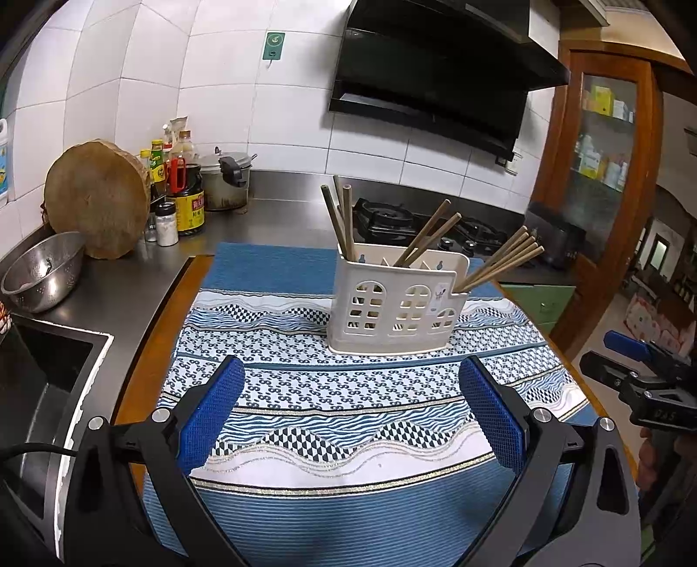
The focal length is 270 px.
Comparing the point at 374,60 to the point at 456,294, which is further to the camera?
the point at 374,60

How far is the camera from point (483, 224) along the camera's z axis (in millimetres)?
1085

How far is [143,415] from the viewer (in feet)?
0.720

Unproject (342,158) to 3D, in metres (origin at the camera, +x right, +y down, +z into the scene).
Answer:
(-0.038, -0.502, 1.021)

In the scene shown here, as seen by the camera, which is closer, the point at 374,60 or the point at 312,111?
the point at 374,60

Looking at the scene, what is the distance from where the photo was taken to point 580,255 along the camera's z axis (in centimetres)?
96.1

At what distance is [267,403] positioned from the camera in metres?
0.282

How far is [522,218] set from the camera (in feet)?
4.288

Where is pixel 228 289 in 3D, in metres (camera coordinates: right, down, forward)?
(-0.223, 0.013, 0.451)

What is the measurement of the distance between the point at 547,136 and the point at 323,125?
125.0cm

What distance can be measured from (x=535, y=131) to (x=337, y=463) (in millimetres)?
1654

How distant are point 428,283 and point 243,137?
37.57 inches

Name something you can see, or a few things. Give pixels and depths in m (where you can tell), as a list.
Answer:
- round wooden chopping block (98,205)
- sink (39,384)
- white plastic utensil holder (394,301): 0.334 m
- blue patterned cloth (305,367): 0.340 m
- metal colander (42,271)
- pot (227,179): 0.724 m

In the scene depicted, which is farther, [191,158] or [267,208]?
[267,208]

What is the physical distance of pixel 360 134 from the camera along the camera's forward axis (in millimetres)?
974

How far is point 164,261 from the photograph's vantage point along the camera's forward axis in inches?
20.54

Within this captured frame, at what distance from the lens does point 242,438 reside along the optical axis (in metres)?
0.238

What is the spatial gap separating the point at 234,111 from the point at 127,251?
683mm
